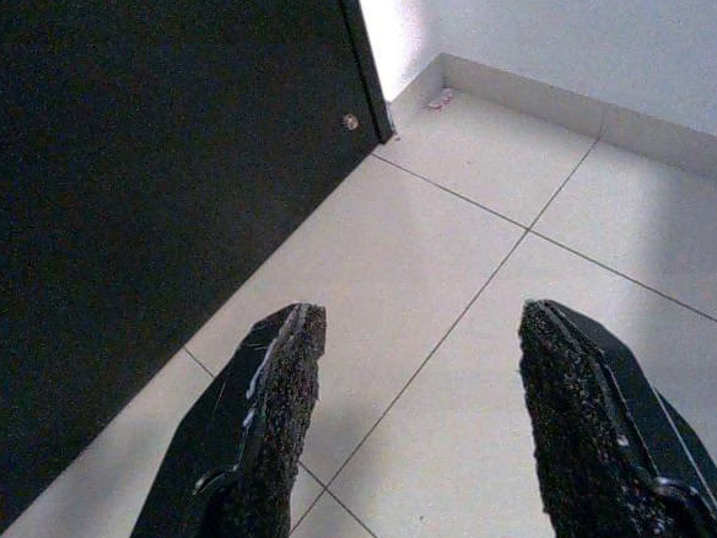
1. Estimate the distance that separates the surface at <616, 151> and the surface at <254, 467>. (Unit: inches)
About 42.6 inches
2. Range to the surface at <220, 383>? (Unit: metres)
About 0.082 metres
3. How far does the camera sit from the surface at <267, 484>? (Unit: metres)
About 0.075 metres
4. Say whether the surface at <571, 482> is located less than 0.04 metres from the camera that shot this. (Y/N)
N
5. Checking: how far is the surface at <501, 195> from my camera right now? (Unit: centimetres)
About 99.1 centimetres
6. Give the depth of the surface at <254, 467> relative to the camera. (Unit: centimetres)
About 7.1 centimetres
